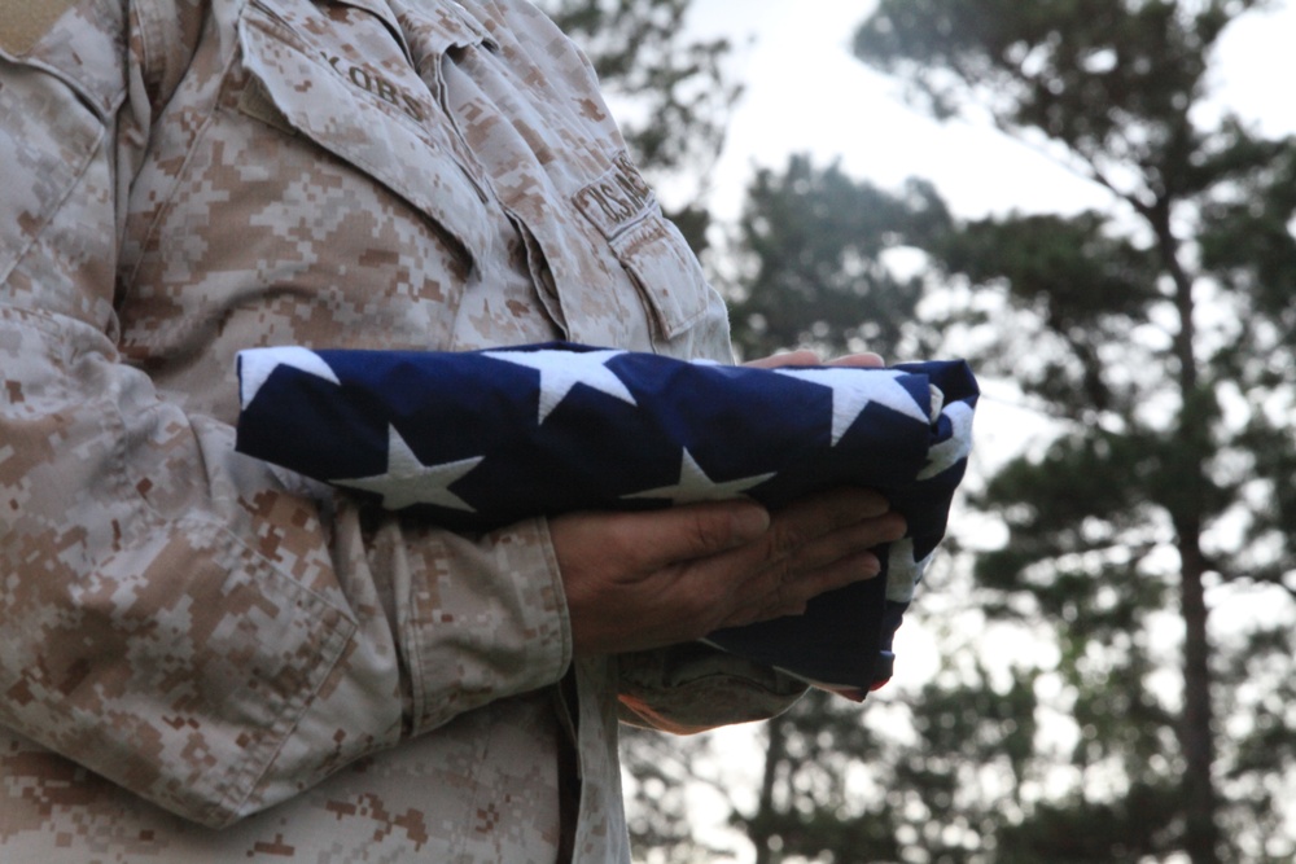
**How far back from the lens is the folded american flag at (631, 452)?**
130 cm

**Check if the white star on flag at (568, 373) is closer to camera than the chest pocket at (648, 248).**
yes

**How far is point (489, 562) from me, looking through this camera?**
130 cm

**what depth is point (674, 481) at**
131 cm

**Estimate how far from the lens point (122, 553) is.**
123 cm

**Estimate the real-world distance between the folded american flag at (631, 452) and the white star on flag at (568, 373).**
6 cm

**Depth to point (27, 455), please.**
122 cm

